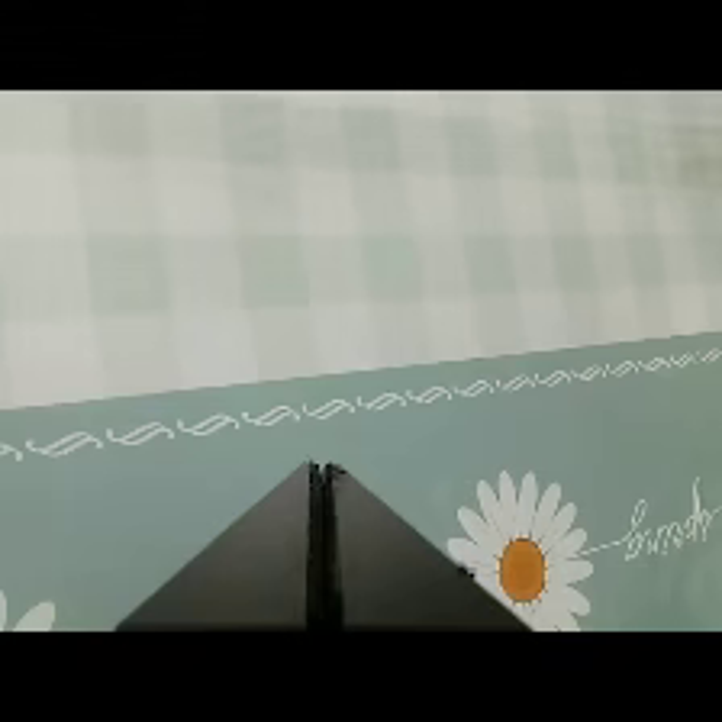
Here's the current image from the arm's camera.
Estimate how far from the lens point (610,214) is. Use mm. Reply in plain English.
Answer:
The distance between the lens and point (610,214) is 554 mm.
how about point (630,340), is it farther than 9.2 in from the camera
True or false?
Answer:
true
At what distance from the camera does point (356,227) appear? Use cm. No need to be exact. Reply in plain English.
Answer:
The z-distance from the camera to point (356,227) is 44 cm.
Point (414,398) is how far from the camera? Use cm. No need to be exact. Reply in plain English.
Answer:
The estimated depth of point (414,398) from the camera is 45 cm.
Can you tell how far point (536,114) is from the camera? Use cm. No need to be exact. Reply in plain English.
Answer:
From the lens, point (536,114) is about 53 cm away.
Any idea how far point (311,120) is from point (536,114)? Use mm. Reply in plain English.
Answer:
A string stretched from point (311,120) to point (536,114) would measure 179 mm.
